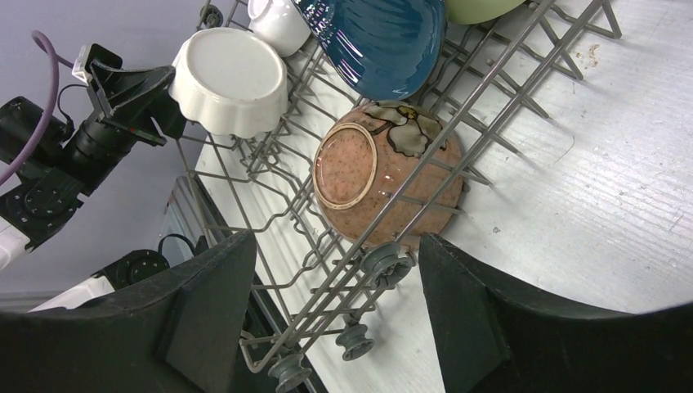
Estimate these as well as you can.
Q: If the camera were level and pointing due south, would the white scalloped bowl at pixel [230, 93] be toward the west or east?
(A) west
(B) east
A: B
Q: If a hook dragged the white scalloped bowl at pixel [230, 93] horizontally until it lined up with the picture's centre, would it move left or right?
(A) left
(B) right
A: B
